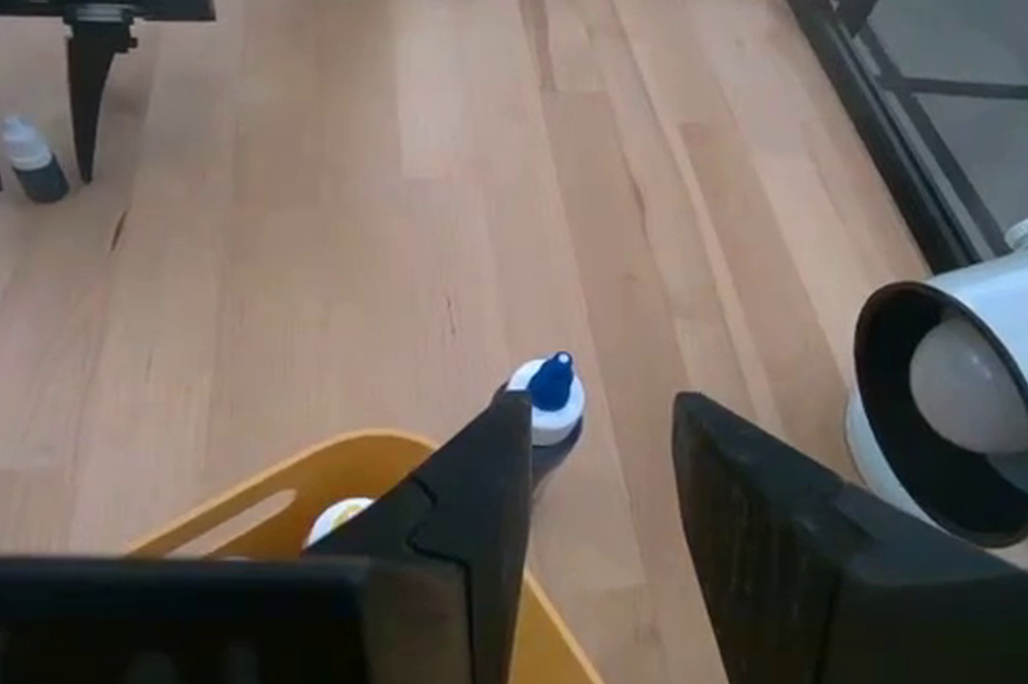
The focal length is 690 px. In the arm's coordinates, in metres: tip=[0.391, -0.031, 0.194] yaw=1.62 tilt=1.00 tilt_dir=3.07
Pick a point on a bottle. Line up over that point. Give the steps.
Bottle: pixel (32, 157)
Going straight down, the gripper lands at: (460, 662)
Gap right in the picture: about -0.220 m
Gap up in the picture: about 0.202 m
Picture right, in the arm's axes = (cos(yaw), sin(yaw)) = (cos(1.62), sin(1.62)) = (-0.049, 0.999)
Picture up, in the arm's axes = (-sin(yaw), cos(yaw)) = (-0.999, -0.049)
Move = gap right * picture right + gap up * picture up = -0.220 * (-0.049, 0.999) + 0.202 * (-0.999, -0.049) = (-0.191, -0.230) m
Target = tip + move = (0.391, -0.031) + (-0.191, -0.230) = (0.200, -0.261) m
Length of the move = sqrt((-0.191)^2 + (-0.230)^2) = 0.299 m
Lined up before the move (within 0.02 m)? 0.299 >= 0.02, so no
